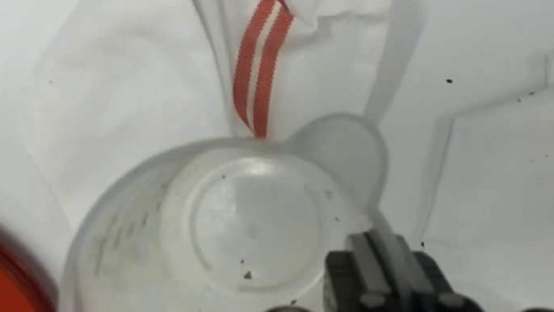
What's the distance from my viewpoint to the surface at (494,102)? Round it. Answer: 39 centimeters.
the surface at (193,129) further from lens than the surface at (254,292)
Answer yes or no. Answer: Yes.
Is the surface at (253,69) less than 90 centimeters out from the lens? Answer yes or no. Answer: Yes.
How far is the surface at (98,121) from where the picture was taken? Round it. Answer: 37 centimeters.
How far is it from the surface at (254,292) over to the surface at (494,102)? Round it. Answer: 26 centimeters.
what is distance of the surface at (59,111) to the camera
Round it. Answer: 37 centimeters.
